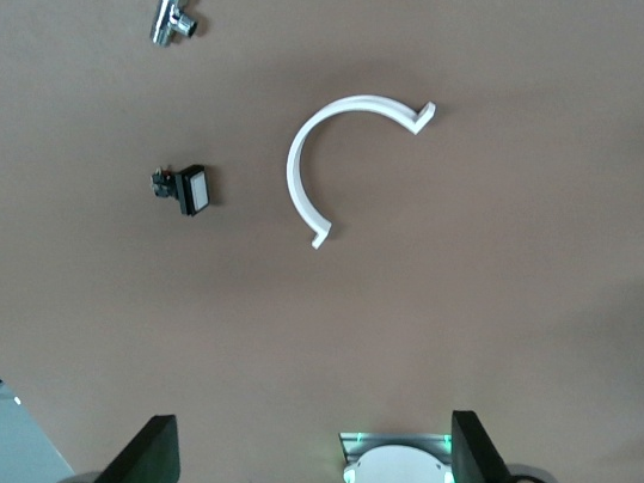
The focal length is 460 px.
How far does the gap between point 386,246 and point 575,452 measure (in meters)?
0.416

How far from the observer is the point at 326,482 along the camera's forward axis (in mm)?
778

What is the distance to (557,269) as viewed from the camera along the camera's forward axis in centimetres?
49.5

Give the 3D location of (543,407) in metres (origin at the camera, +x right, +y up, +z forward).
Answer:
(0.295, -0.221, 0.596)

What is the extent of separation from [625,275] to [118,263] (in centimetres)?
61.6

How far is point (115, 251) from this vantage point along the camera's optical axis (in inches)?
24.35

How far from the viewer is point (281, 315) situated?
612 millimetres

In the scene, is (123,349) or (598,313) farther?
(123,349)

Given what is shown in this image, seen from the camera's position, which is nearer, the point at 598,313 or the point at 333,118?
the point at 333,118

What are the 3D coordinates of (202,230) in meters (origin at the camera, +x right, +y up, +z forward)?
(-0.145, 0.014, 0.572)

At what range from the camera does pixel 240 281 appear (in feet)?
1.965

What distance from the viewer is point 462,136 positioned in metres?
0.449

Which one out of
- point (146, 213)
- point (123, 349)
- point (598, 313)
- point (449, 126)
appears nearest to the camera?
point (449, 126)

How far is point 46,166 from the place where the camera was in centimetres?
57.5

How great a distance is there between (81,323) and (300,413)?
353 mm

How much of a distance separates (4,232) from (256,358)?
380 mm

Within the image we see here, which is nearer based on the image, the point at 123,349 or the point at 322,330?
the point at 322,330

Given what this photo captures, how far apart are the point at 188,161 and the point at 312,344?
0.933 ft

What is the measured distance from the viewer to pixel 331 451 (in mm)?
732

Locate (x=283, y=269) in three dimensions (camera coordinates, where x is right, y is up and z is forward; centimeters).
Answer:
(-4.6, -3.5, 57.5)

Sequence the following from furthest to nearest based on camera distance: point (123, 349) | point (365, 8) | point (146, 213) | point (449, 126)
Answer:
point (123, 349)
point (146, 213)
point (449, 126)
point (365, 8)

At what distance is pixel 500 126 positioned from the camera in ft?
1.430

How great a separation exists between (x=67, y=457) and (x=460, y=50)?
3.233 feet
